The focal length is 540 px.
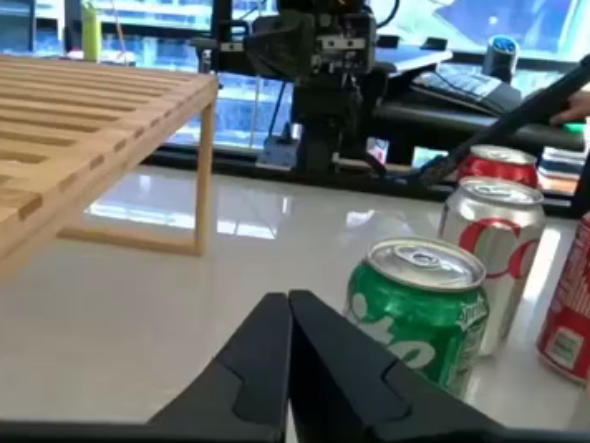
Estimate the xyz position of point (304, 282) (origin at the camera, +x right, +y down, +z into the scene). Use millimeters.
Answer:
(6, 57, 502)

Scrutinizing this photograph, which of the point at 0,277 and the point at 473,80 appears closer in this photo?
the point at 0,277

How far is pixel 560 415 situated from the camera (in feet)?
1.241

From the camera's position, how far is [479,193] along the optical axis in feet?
1.296

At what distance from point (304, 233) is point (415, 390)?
54.7 centimetres

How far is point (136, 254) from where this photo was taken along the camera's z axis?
0.506 m

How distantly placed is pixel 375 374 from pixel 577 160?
3.519 feet

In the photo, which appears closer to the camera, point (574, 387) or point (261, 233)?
point (574, 387)

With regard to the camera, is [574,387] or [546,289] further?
[546,289]

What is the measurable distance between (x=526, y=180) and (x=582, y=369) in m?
0.151

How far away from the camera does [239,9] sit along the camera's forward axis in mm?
1193

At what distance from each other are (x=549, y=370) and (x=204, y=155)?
324mm

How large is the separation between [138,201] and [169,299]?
22.8 centimetres

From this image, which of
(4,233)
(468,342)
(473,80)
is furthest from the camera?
(473,80)

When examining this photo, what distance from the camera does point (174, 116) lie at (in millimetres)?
323

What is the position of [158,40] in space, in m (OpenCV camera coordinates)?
(-0.764, -1.005, 2.908)

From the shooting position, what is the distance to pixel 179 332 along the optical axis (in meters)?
0.394

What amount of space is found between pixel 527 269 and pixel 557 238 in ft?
1.123

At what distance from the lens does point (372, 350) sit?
7.8cm

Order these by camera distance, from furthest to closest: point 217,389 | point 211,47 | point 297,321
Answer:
point 211,47, point 297,321, point 217,389

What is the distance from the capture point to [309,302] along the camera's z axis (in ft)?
0.324

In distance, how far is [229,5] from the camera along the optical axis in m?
1.172

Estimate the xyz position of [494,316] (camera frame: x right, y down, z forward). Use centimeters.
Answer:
(14.0, 6.8, 40.5)
